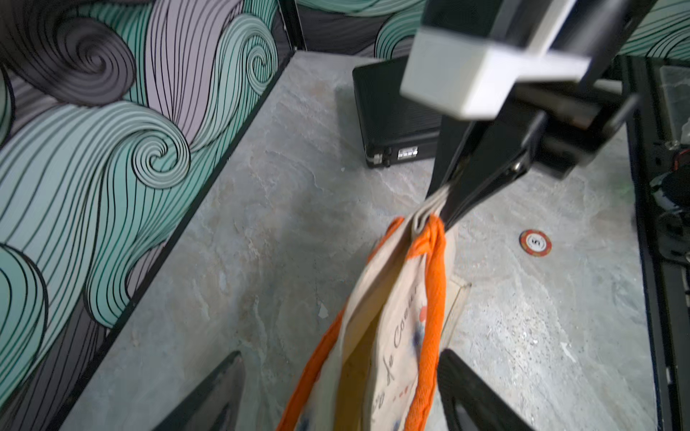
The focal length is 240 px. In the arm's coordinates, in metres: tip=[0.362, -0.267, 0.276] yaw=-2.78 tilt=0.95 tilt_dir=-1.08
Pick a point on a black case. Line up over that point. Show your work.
Black case: at (399, 124)
Going straight down, the gripper lands at: (376, 351)
Error right in the picture ≈ 0.063 m
Error up in the picture ≈ 0.319 m
Picture right, in the arm's axes = (cos(yaw), sin(yaw)) = (cos(-2.78), sin(-2.78)) = (-0.935, -0.354)
Picture up, in the arm's axes = (-sin(yaw), cos(yaw)) = (0.354, -0.935)
Move = error right * picture right + error up * picture up = 0.063 * (-0.935, -0.354) + 0.319 * (0.354, -0.935) = (0.054, -0.321) m
Target = tip + move = (0.362, -0.267) + (0.054, -0.321) = (0.416, -0.588) m
Distance to move = sqrt(0.054^2 + (-0.321)^2) = 0.326 m
Lined up before moving (within 0.02 m)? 0.326 >= 0.02, so no
